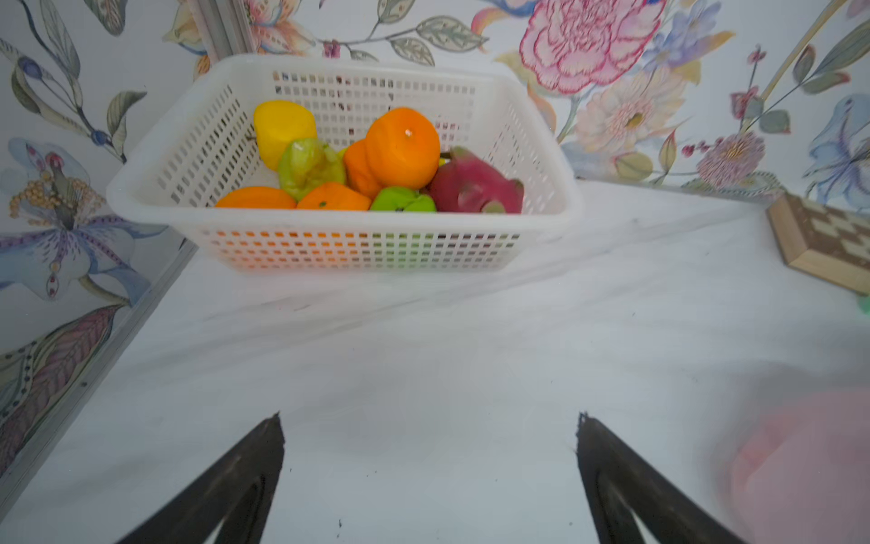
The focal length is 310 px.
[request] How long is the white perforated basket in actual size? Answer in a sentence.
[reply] I'd guess 345 millimetres.
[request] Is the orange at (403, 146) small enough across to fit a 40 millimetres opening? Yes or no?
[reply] No.
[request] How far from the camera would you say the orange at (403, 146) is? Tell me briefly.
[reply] Depth: 284 millimetres.
